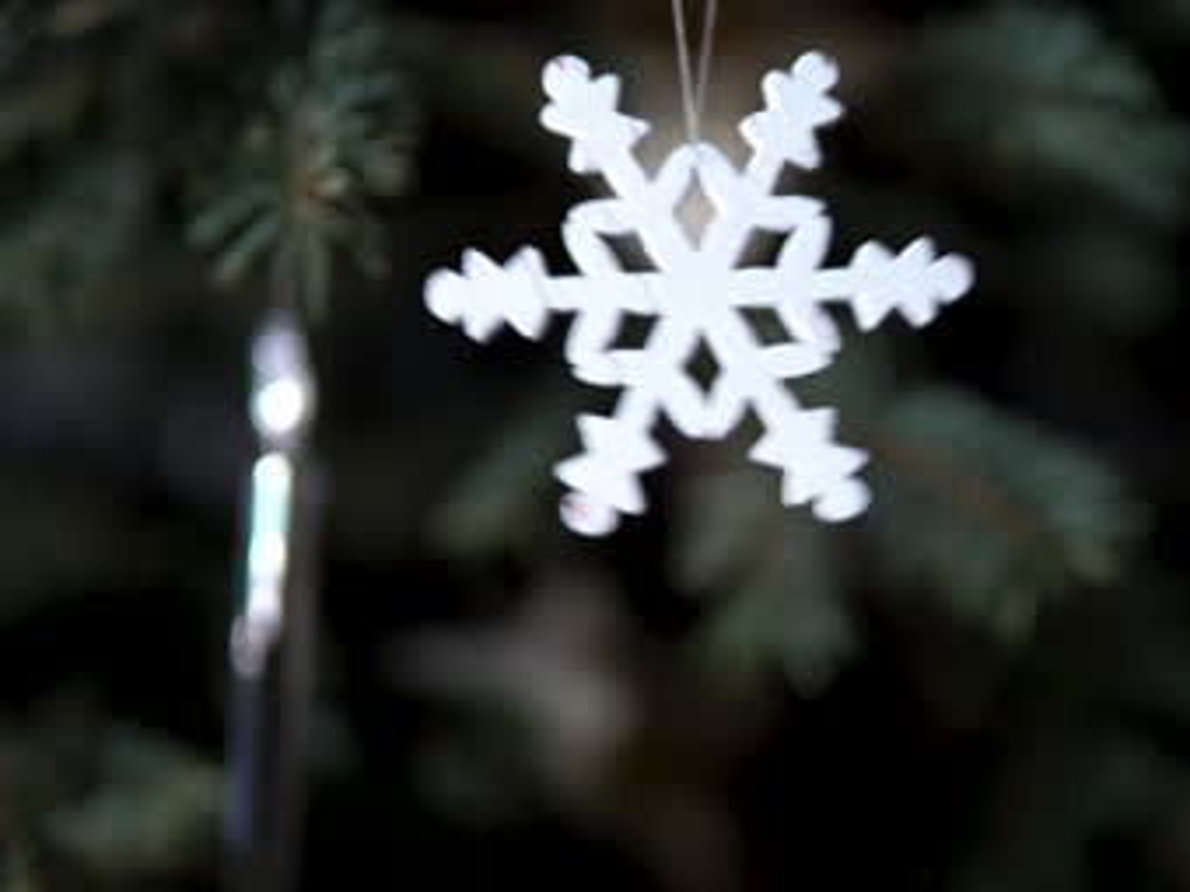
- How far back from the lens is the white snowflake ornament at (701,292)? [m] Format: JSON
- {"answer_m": 0.456}
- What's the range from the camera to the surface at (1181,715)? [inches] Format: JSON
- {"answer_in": 25.7}
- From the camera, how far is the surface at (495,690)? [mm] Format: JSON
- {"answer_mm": 678}
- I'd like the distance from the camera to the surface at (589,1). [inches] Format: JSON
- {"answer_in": 24.3}
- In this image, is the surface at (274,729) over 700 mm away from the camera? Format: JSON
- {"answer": false}
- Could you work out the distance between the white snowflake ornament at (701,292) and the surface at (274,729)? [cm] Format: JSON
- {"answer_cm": 16.5}
